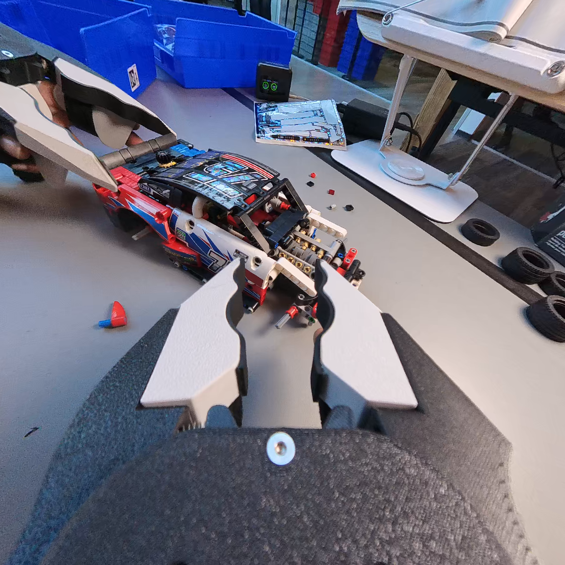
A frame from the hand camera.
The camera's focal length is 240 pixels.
the spot at pixel (25, 337) z distance from camera ... 16.1 cm.
depth at the spot at pixel (203, 248) ... 19.2 cm.
spatial distance the spot at pixel (525, 495) to the spot at pixel (377, 85) ... 517.8 cm.
range to the spot at pixel (562, 64) ... 21.2 cm.
depth of the spot at pixel (377, 85) ... 385.4 cm.
further back: the spot at pixel (525, 495) or the spot at pixel (384, 67) ... The spot at pixel (384, 67).
